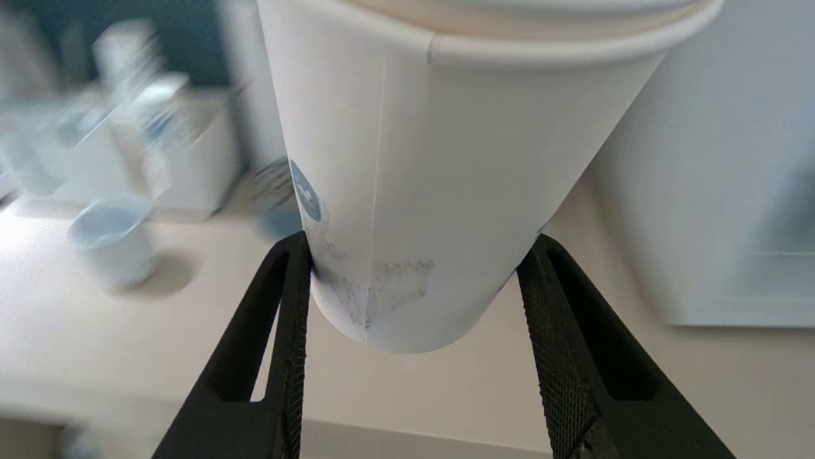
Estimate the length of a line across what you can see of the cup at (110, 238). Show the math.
Physical span ≈ 9.9 cm
Endpoints: (107, 198), (114, 286)
Span in pixels = √((114 − 107)² + (286 − 198)²) = 88 px
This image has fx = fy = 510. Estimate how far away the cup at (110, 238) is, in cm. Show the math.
Depth = focal length × physical span ÷ span in pixels = 510 × 9.9 ÷ 88 = 57.4 cm
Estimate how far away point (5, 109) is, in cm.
59.3
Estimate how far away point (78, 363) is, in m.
0.49
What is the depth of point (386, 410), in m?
0.44
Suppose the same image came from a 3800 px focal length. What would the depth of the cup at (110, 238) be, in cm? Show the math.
Depth = focal length × physical span ÷ span in pixels = 3800 × 9.9 ÷ 88 = 427.5 cm
